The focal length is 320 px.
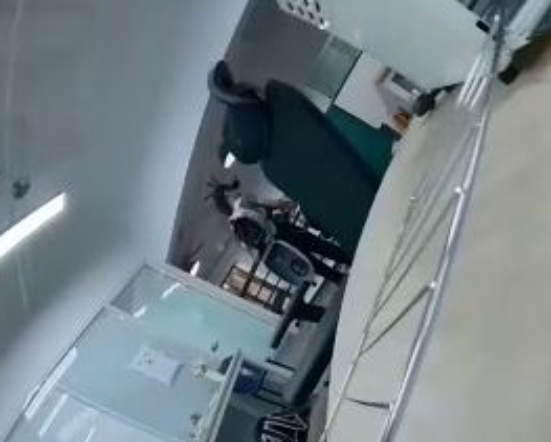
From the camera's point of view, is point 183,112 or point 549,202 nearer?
point 549,202

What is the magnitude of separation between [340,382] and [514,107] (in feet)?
0.946

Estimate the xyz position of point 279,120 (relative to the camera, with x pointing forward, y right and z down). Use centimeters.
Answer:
(70.2, 0.6, -21.7)

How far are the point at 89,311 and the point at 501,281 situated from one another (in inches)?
170.61

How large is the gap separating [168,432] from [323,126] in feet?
11.279

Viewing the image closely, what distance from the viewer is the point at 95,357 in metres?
3.238

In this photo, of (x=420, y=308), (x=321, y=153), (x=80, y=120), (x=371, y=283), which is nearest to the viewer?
(x=420, y=308)

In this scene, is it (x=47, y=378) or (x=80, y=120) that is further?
(x=80, y=120)

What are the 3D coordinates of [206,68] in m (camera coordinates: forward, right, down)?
(3.252, -0.713, -1.551)

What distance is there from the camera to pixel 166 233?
14.367 ft

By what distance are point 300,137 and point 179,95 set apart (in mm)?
3149

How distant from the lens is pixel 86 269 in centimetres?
416.8

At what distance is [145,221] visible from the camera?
14.018 ft

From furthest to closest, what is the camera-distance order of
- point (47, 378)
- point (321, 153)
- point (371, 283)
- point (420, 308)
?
point (47, 378), point (321, 153), point (371, 283), point (420, 308)

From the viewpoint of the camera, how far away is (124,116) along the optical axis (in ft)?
11.554

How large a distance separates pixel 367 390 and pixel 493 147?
221 millimetres

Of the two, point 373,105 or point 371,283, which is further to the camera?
point 373,105

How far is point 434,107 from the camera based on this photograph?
17.78 inches

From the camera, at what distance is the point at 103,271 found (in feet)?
13.818

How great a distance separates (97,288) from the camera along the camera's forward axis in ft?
12.921

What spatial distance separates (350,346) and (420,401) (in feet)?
0.481

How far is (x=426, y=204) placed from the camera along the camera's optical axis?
0.298 metres

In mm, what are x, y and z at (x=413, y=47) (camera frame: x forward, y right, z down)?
(300, 131, -184)
